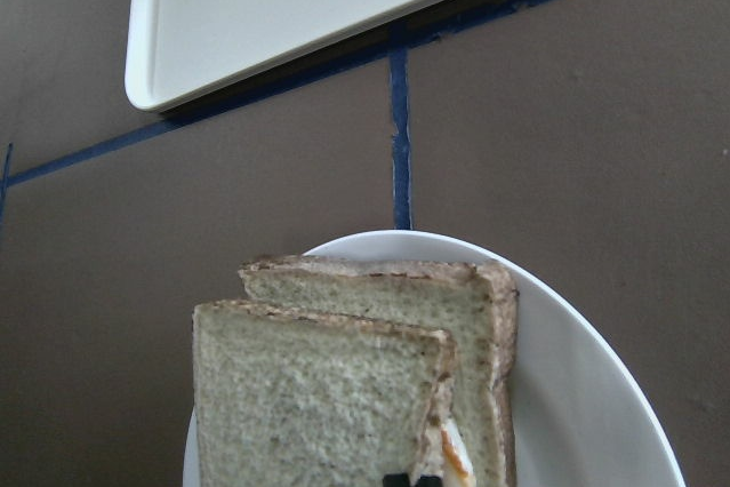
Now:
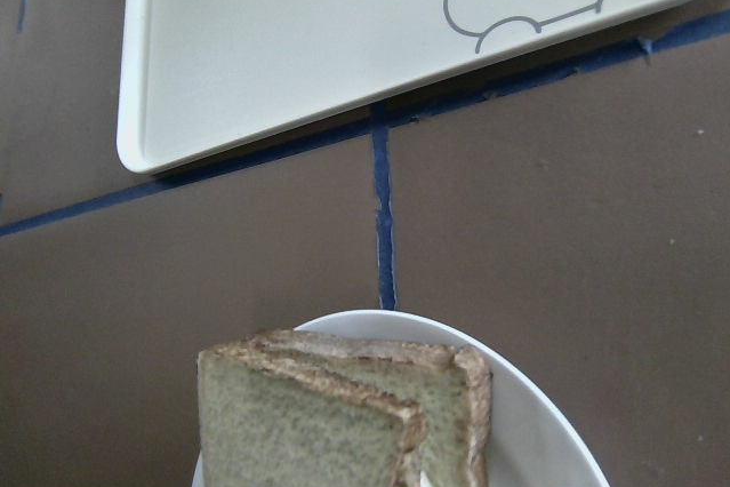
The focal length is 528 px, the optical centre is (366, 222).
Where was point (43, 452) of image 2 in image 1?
[47, 398]
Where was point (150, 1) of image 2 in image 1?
out of view
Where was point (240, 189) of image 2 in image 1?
[250, 123]
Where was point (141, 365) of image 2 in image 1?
[145, 308]
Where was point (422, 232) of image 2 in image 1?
[442, 157]
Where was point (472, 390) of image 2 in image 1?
[496, 304]
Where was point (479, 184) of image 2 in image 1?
[506, 102]
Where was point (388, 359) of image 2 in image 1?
[403, 275]
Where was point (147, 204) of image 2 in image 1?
[155, 144]
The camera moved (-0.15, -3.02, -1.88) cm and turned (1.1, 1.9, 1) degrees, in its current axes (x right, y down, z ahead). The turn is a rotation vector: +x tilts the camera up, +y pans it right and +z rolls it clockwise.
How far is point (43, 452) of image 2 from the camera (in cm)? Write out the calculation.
Match in image 1: (47, 398)
Lens distortion: small
Corrected for the turn = (47, 398) rotated by (-1.1, -1.9, -1) degrees = (24, 419)
Parallax in y = 419 - 452 = -33 px
Pixels from centre = 419 - 222 = 197 px
Depth = (focal length × move down - pixels from centre × move ahead) / parallax = (528 × (-3.02) - 197 × (-1.88)) / (-33) = (-1594.56 - (-370.36)) / (-33) = -1224.2 / (-33) = 37.1 cm
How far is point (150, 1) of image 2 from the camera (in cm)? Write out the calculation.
Match in image 1: out of view, so can't triangulate
Depth by eye ≈ 42.2 cm
